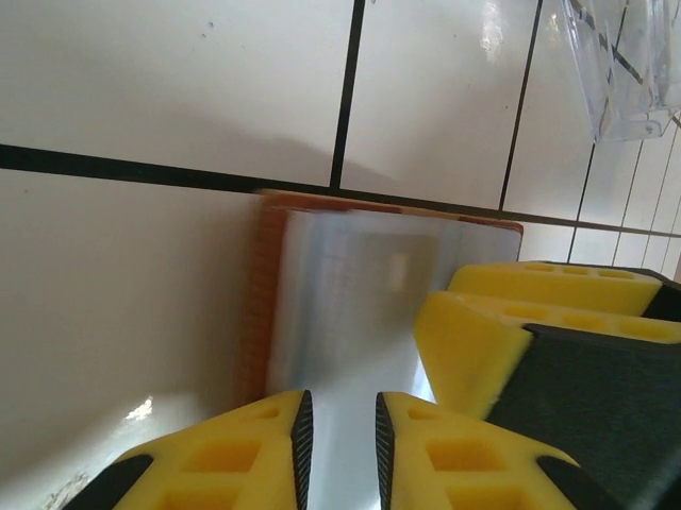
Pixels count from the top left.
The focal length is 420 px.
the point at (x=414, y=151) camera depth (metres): 0.139
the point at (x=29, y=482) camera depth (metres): 0.082
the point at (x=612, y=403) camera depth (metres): 0.084
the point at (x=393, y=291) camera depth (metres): 0.128
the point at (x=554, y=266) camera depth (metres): 0.147
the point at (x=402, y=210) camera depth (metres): 0.137
